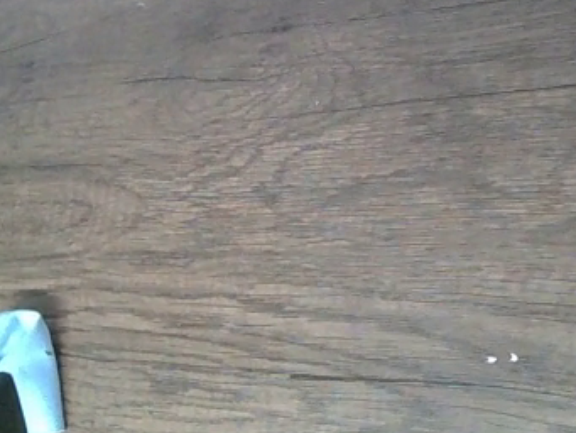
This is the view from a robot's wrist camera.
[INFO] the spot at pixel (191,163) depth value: 31.9 cm
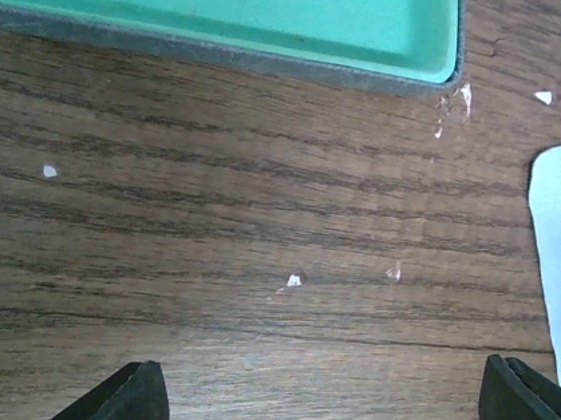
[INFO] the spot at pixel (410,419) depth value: 16.4 cm
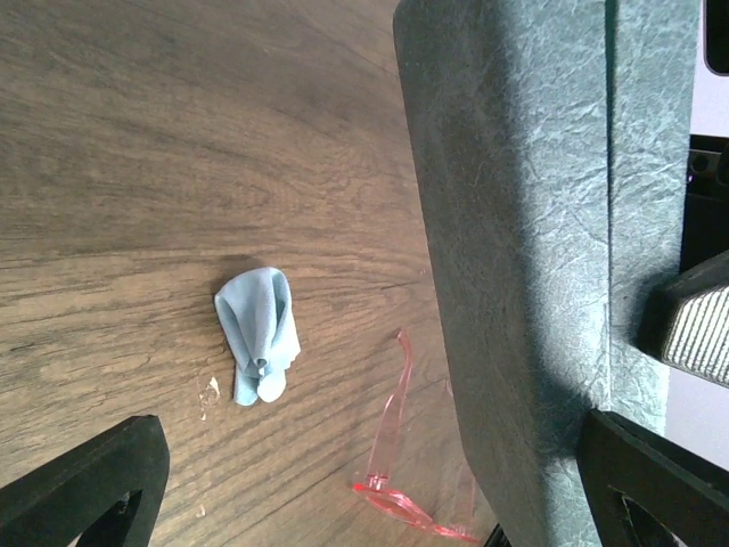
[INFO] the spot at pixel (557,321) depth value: 8.6 cm
